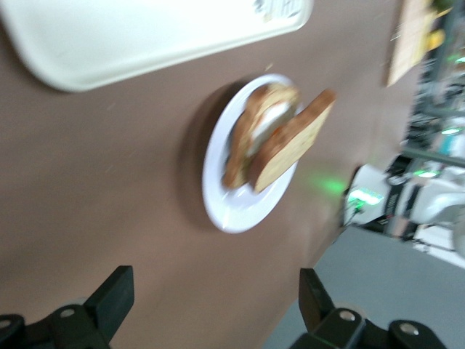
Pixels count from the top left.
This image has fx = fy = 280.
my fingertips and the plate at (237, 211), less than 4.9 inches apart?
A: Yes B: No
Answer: B
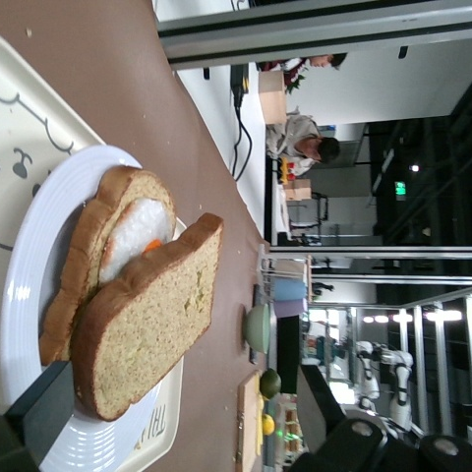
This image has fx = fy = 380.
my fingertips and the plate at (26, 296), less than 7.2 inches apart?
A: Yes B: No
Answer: A
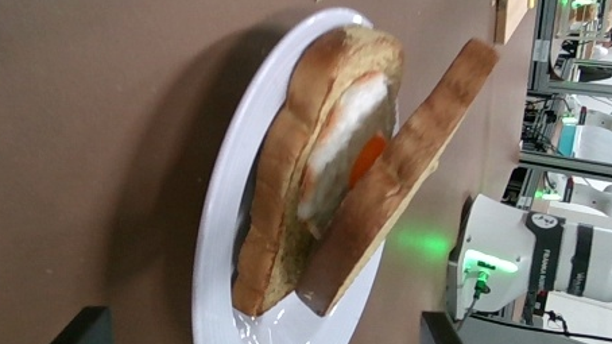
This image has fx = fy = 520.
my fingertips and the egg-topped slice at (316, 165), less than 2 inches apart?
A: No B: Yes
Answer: A
